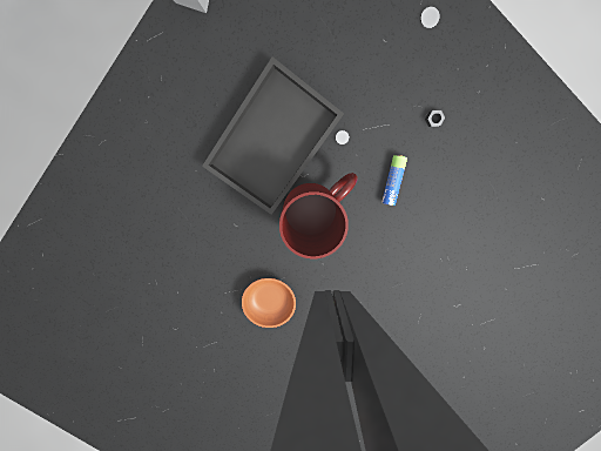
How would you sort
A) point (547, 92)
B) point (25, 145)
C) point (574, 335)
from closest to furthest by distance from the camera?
point (547, 92)
point (574, 335)
point (25, 145)

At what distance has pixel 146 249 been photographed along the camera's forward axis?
1.437ft

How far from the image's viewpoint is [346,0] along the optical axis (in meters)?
0.36

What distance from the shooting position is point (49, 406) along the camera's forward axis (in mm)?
502

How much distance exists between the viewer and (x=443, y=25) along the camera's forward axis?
1.220 ft

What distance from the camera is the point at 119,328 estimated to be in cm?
46.8

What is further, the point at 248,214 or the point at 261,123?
the point at 248,214

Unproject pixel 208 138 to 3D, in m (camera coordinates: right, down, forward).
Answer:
(-0.123, -0.117, 0.401)

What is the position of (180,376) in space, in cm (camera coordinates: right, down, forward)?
(-19.6, 24.6, 49.0)

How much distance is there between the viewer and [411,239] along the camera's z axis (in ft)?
1.44

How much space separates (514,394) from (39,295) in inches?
30.55

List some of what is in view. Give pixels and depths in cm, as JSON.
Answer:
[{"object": "battery", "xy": [394, 180], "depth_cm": 39.9}, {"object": "tray", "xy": [272, 136], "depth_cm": 39.9}, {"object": "coin", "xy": [342, 138], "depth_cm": 40.1}, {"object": "mug", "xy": [316, 219], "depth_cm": 42.5}, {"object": "bowl", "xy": [269, 302], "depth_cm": 45.5}, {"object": "nut", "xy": [439, 118], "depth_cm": 39.3}]

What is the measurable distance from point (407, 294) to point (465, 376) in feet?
0.60

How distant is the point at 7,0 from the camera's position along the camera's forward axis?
109.5cm

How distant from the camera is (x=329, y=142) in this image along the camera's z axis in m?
0.40

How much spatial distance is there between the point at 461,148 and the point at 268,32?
0.29 m

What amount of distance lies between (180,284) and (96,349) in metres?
0.18

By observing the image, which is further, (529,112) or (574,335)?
(574,335)
